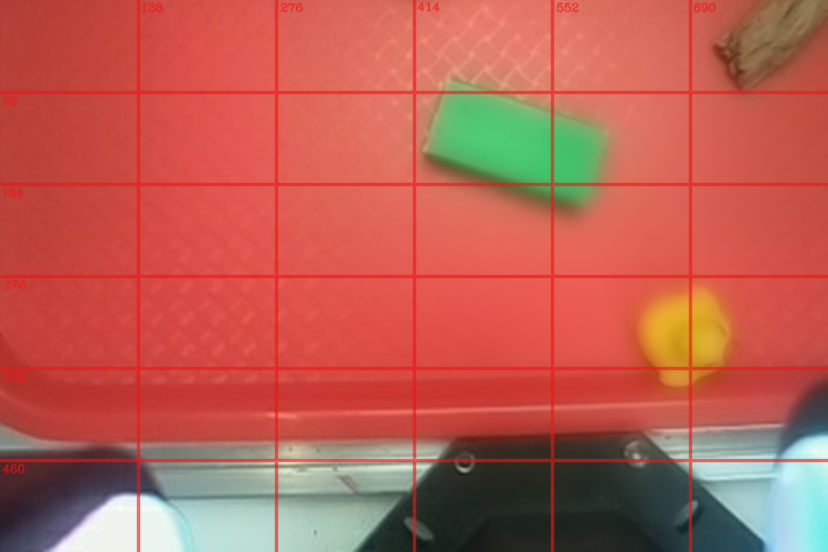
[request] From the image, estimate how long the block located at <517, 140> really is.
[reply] About 6.2 cm.
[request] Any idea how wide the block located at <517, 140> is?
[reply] About 3.0 cm.
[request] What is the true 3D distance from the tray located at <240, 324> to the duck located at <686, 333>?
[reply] About 15.9 cm.
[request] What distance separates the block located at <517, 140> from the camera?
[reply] About 28.0 cm.
